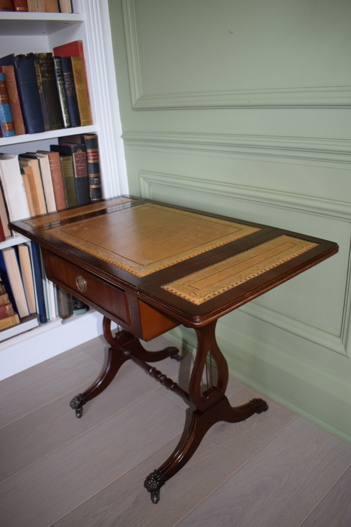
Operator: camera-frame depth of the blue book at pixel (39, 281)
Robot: 1.8 m
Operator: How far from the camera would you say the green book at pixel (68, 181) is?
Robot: 1.8 m
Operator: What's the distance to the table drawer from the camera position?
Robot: 1.4 m
